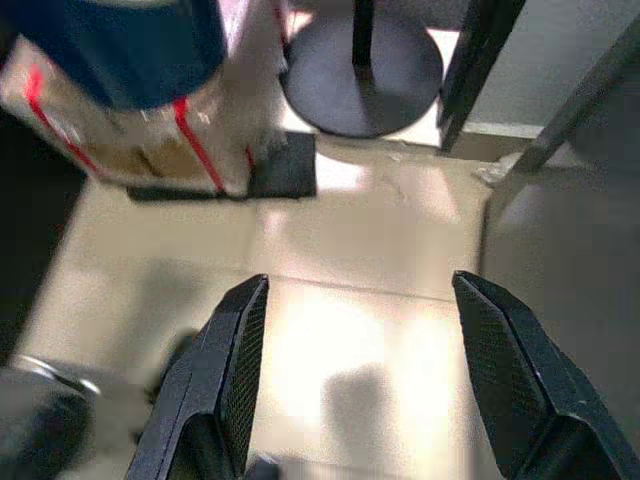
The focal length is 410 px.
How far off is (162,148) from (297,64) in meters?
0.394

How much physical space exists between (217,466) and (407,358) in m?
0.682

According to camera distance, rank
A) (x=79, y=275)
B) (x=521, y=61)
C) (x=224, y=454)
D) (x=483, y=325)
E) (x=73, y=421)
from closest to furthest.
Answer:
(x=224, y=454)
(x=483, y=325)
(x=73, y=421)
(x=521, y=61)
(x=79, y=275)

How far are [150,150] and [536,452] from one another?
0.701m

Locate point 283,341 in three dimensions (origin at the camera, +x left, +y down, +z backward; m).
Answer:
(0.064, 0.188, -0.729)

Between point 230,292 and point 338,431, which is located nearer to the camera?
point 230,292

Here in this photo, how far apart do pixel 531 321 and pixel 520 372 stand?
0.041ft

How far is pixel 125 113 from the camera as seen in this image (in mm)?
584

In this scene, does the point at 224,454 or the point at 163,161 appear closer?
the point at 224,454

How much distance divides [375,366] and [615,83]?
0.525 m

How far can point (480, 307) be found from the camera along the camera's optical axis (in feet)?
0.307

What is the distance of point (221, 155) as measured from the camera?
0.671 metres

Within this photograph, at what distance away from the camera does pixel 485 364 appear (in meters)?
0.091

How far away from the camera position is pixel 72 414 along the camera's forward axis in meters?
0.325

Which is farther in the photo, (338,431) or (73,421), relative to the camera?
(338,431)

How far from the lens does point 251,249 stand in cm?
80.3

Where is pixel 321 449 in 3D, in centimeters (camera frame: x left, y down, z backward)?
(-0.4, 34.8, -66.1)

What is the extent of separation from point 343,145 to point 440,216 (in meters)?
0.254

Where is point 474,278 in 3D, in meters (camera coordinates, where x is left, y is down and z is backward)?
(-0.042, 0.011, -0.109)

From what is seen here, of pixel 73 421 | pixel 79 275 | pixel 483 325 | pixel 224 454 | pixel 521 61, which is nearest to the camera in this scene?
pixel 224 454

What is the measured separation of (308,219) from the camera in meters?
0.821

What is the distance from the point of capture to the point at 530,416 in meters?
0.070

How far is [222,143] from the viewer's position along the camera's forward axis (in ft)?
2.104
